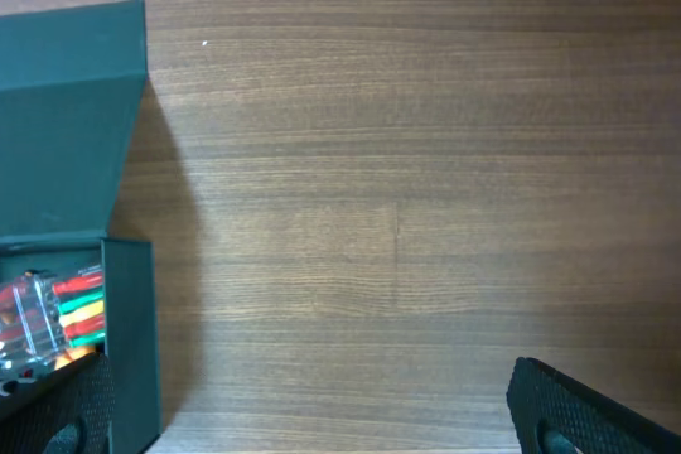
[request] How far is the lid displaced sideways from the gripper fingers?
Options: 25.7 cm to the right | 25.7 cm to the left
[reply] 25.7 cm to the left
